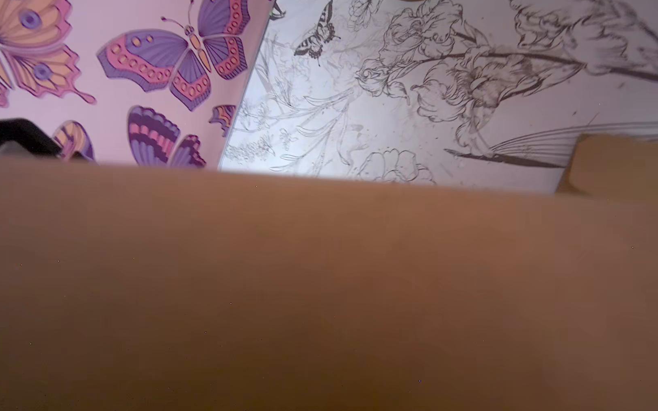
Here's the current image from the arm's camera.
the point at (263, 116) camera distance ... 18.9 inches
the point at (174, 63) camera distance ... 19.4 inches
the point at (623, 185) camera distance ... 8.2 inches
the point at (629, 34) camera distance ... 8.3 inches
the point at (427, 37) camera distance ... 12.1 inches
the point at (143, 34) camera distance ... 17.5 inches
